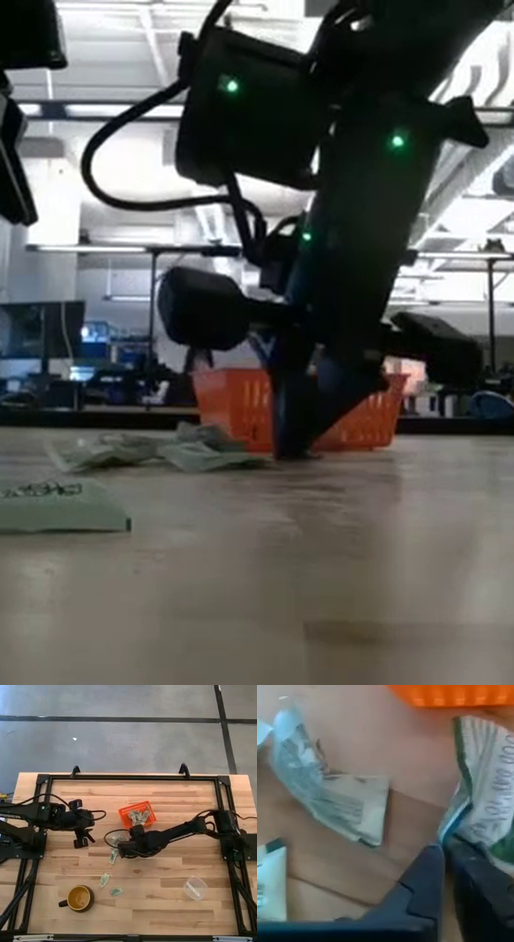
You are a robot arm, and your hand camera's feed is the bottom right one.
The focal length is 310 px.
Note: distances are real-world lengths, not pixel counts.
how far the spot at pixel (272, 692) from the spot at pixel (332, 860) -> Somewhere around 7.3 cm.
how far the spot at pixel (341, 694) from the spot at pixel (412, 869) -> Somewhere around 7.7 cm.
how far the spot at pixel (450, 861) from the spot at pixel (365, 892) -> Somewhere around 3.4 cm.
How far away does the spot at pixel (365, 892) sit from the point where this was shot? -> 11.4 cm from the camera.
